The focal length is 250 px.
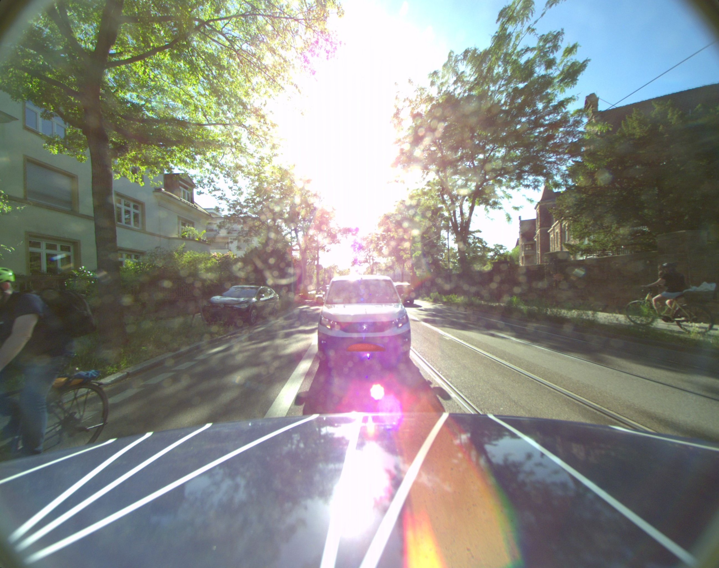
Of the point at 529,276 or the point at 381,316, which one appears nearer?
the point at 381,316

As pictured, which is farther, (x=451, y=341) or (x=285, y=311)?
(x=285, y=311)

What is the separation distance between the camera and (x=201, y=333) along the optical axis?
7.73 m

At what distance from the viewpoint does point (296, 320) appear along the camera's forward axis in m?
12.0

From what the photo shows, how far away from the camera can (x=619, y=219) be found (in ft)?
40.0

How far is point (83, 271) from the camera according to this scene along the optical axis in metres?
12.5

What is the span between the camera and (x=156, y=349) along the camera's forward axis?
6.14 meters

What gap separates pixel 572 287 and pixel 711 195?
636 cm

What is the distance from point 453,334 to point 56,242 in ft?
57.8

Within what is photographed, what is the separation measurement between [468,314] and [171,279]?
47.4 ft

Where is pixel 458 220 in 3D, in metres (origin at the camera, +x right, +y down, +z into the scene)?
(5.73, -3.87, 14.76)

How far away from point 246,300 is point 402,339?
8303mm

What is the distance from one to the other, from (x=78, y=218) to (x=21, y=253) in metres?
2.93

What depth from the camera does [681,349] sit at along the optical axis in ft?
18.1

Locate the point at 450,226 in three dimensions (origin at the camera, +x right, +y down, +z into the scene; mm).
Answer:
(5175, -3490, 14604)

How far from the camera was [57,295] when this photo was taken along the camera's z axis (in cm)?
713

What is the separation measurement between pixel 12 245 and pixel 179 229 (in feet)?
34.3

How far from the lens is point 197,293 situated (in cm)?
1359

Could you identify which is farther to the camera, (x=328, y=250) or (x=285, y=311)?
(x=328, y=250)

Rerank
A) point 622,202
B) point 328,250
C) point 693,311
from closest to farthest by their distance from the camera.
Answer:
point 693,311 < point 622,202 < point 328,250

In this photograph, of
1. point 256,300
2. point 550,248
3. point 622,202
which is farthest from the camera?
point 550,248

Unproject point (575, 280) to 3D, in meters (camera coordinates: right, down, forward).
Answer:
(9.84, -0.28, 11.60)

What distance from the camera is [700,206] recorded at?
11.2 meters
